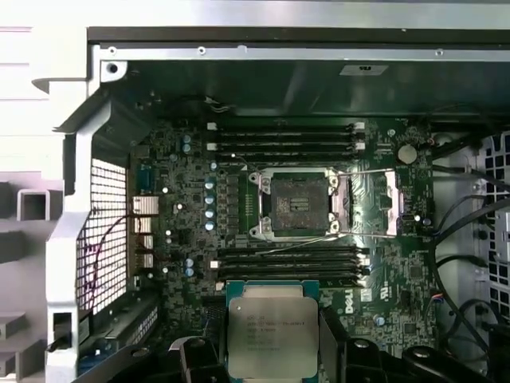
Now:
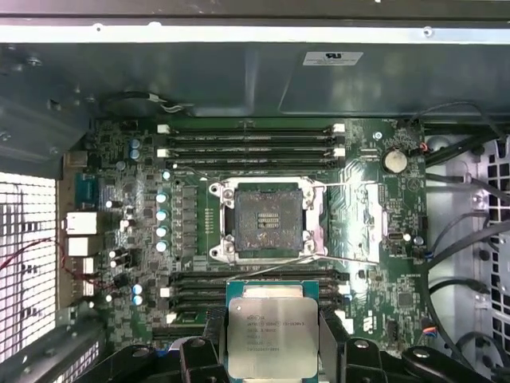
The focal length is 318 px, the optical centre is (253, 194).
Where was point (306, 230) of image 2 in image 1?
[331, 212]
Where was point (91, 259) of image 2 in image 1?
[151, 237]
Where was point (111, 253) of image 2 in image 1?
[168, 232]
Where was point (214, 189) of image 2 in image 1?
[253, 178]
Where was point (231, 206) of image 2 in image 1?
[268, 192]
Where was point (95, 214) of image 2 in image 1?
[157, 197]
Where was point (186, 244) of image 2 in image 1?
[230, 224]
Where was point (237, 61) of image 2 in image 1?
[288, 72]
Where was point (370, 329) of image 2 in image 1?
[386, 297]
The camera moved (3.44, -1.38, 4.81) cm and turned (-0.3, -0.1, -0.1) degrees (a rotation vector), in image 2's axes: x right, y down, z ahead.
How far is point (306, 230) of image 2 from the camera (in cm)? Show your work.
Match in image 1: (331, 212)
Lens distortion: small
Without the rotation = (331, 212) rotated by (0.3, 0.1, 0.1) degrees = (332, 210)
Disparity in x = 332 - 306 = 26 px
Pixels from centre = 332 - 253 = 79 px
Depth = (focal length * move right - pixels from centre * move ahead) / disparity = (318 * 3.44 - 79 * 4.81) / 26 = (1093.92 - 379.99) / 26 = 713.93 / 26 = 27.5 cm
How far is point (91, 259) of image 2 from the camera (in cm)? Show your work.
Match in image 1: (151, 237)
Lens distortion: small
Without the rotation = (151, 237) rotated by (0.3, 0.1, 0.1) degrees = (152, 235)
Disparity in x = 152 - 91 = 61 px
Pixels from centre = 152 - 253 = -101 px
Depth = (focal length * move right - pixels from centre * move ahead) / disparity = (318 * 3.44 - (-101) * 4.81) / 61 = (1093.92 - (-485.81)) / 61 = 1579.73 / 61 = 25.9 cm
